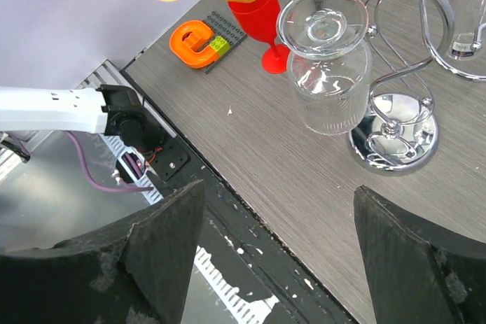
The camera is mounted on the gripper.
Input: Where does the rack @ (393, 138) sit laterally compared with the fingertips? Answer in cm.
Output: right: 18.0
Input: gripper to the red plastic goblet: go left or go right?
Output: left
Input: How far must I push the gripper forward so the fingertips line up with the red plastic goblet? Answer in cm. Digits only.
Output: 39.7
Input: Guess how far the rack is from the lens. Answer in cm. Digits only.
Output: 48.7
